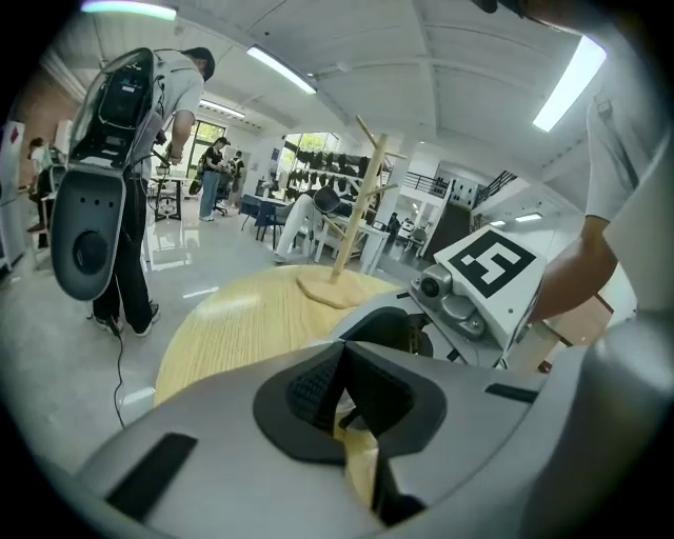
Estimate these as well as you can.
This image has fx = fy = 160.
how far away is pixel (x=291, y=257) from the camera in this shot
2.361 m.
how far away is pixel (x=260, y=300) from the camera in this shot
0.224 m.
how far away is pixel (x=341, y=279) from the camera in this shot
0.366 m.
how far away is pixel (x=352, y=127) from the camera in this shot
2.880 m.
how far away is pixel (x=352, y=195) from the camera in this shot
2.689 m.
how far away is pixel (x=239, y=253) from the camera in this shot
1.930 m.
